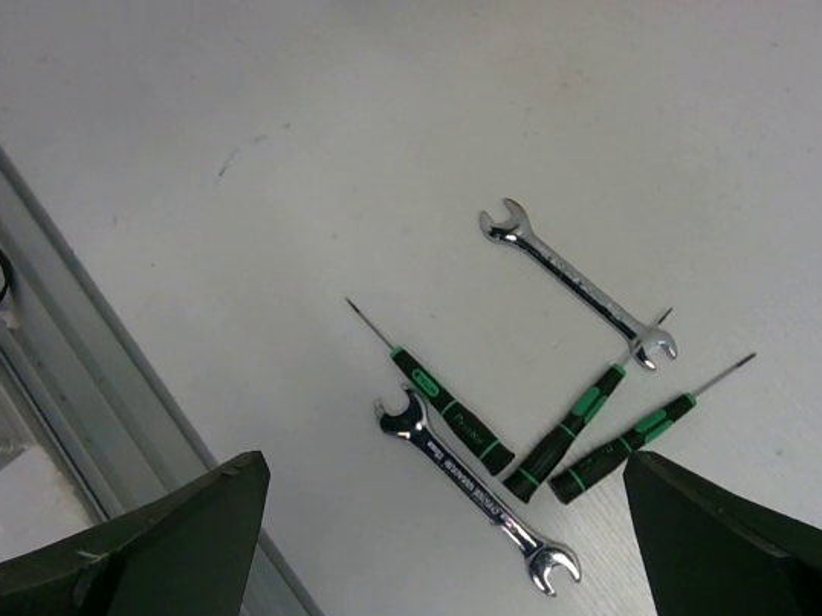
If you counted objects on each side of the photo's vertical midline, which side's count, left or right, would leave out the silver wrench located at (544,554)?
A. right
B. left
B

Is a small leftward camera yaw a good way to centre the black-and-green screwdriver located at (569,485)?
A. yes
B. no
B

